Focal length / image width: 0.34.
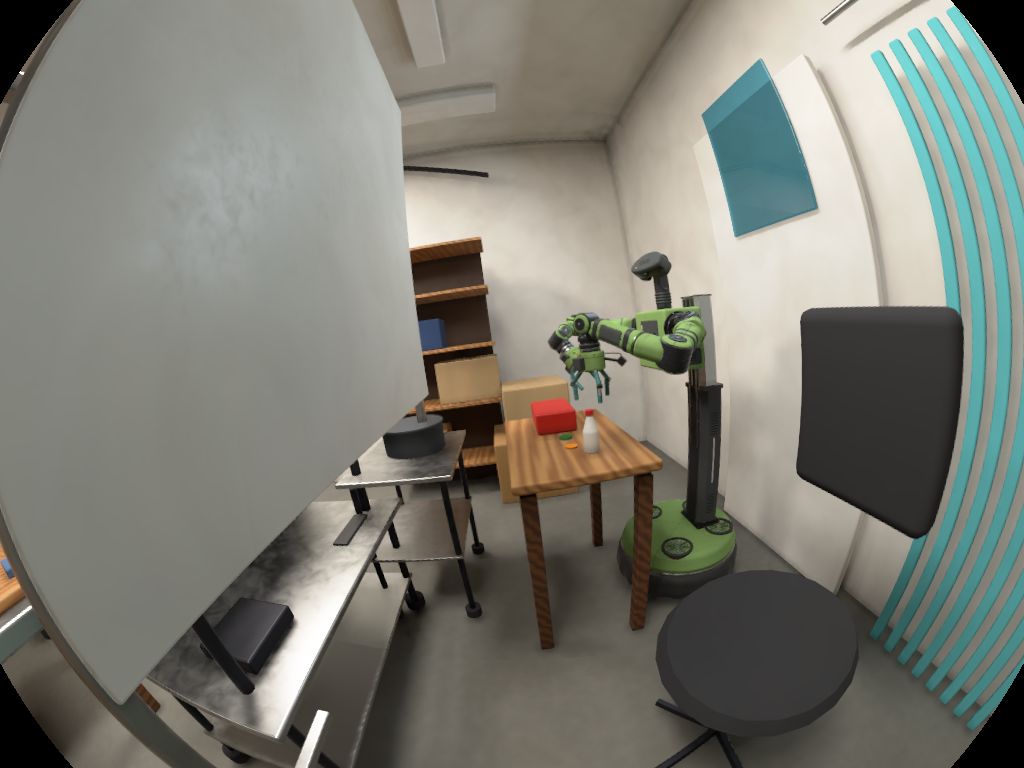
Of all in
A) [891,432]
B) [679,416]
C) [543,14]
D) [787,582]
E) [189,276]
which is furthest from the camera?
[679,416]

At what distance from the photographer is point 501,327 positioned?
9.903ft

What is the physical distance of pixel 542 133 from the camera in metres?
2.644

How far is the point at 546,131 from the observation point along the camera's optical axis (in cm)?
261.1

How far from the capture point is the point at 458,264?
2672 millimetres

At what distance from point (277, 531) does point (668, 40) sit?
9.392ft

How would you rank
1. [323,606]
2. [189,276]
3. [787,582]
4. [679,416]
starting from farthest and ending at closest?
1. [679,416]
2. [323,606]
3. [787,582]
4. [189,276]

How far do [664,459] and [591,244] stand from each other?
6.502ft

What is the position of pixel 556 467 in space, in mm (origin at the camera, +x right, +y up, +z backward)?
(133, -249, -1022)

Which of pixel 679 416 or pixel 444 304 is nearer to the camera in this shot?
pixel 679 416

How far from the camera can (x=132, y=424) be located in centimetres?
17.4

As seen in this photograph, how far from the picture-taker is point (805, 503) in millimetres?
1073

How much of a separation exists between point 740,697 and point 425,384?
145.2 centimetres

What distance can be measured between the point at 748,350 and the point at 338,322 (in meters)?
1.706

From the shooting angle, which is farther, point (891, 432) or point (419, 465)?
point (419, 465)

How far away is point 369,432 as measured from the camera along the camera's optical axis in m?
0.769

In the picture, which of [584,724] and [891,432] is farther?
[584,724]

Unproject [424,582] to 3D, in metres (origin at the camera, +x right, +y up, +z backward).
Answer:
(-0.448, -1.016, -1.566)

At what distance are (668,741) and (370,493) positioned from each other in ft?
9.093

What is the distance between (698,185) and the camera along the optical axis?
1666 mm

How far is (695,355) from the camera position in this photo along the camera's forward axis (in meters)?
1.147

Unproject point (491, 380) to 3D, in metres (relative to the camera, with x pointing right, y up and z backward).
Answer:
(-0.146, 0.025, -2.494)

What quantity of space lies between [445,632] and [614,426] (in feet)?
3.679
